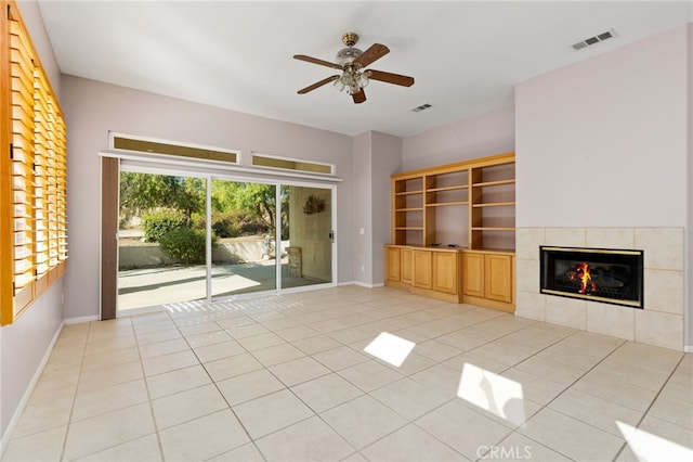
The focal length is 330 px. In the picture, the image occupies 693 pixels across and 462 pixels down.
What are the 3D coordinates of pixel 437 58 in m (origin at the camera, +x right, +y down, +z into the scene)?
(1.08, -2.04, 3.85)

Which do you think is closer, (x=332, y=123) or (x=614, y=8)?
(x=614, y=8)

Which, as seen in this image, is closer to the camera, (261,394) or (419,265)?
(261,394)

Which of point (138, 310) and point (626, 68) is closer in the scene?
point (626, 68)

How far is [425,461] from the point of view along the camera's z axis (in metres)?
1.72

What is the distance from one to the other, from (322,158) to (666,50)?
495cm

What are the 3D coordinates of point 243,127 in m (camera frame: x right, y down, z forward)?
(-1.76, -1.76, 5.55)

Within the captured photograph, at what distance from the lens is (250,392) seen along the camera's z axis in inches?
97.5

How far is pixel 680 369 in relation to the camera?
282 cm

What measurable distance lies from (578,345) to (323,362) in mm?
2667

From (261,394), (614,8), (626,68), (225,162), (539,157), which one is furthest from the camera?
(225,162)

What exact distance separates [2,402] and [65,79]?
403 centimetres

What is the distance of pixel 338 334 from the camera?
12.4ft

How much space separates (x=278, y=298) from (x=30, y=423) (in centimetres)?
363

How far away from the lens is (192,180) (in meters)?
5.09

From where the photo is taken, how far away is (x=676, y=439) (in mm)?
1894

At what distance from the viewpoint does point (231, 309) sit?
489 centimetres

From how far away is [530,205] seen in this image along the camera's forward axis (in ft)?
14.5

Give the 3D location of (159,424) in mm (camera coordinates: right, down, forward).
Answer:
(-1184, 1226, 2066)

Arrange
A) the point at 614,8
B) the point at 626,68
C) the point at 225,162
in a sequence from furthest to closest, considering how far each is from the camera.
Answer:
the point at 225,162
the point at 626,68
the point at 614,8

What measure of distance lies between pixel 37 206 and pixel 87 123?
2.25 meters

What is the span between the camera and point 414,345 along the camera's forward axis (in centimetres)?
340

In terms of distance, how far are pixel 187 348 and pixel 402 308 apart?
295 centimetres
